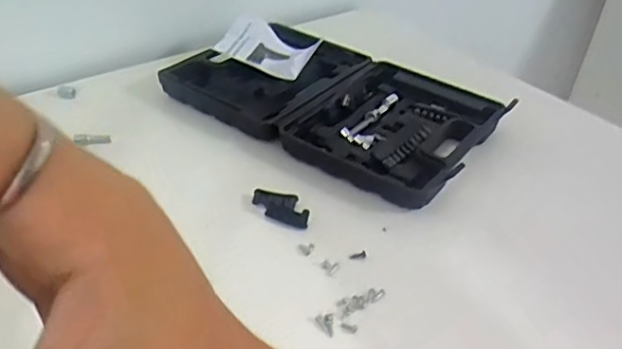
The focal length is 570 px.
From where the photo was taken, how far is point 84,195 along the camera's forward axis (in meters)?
0.120

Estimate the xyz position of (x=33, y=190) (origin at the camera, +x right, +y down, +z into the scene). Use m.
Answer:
(-0.055, 0.003, 0.114)

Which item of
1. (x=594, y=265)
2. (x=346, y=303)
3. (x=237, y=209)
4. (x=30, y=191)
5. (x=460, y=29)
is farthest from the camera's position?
(x=460, y=29)

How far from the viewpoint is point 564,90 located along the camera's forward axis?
1.427m

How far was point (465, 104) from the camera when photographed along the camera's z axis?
0.632m

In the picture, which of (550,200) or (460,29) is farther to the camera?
(460,29)

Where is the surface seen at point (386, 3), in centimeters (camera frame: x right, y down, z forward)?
(20.2, -45.9, 154.0)

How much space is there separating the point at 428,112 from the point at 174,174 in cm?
27.3

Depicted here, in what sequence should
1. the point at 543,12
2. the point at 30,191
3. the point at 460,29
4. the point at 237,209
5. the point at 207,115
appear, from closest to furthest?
1. the point at 30,191
2. the point at 237,209
3. the point at 207,115
4. the point at 543,12
5. the point at 460,29

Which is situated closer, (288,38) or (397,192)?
(397,192)

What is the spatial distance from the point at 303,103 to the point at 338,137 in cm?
6.0

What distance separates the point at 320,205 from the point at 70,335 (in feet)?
1.291

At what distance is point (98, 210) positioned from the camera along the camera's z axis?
122 millimetres

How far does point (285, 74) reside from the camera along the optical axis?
2.123 ft

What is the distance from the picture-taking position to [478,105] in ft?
2.057

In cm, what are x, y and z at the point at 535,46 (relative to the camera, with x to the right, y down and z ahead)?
(53.5, -30.4, 137.2)

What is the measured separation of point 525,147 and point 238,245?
16.11 inches

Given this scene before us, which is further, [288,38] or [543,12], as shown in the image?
[543,12]

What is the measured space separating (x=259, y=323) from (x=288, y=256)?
69 millimetres

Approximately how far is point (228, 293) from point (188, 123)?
0.225 meters

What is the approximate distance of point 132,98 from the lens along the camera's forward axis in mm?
637

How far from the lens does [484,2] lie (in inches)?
54.44

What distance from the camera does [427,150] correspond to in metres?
0.578
